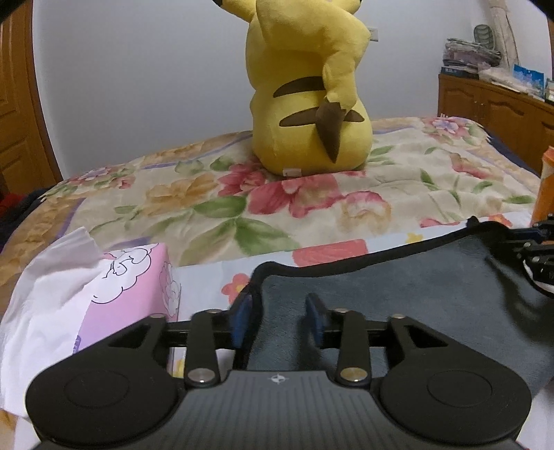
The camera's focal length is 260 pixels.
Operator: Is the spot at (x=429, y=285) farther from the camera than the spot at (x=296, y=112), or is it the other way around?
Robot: The spot at (x=296, y=112).
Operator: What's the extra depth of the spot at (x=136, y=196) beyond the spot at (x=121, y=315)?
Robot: 323 mm.
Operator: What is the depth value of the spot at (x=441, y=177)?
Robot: 417 mm.
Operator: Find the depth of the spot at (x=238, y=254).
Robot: 290 mm.
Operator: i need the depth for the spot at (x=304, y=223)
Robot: 333 mm.
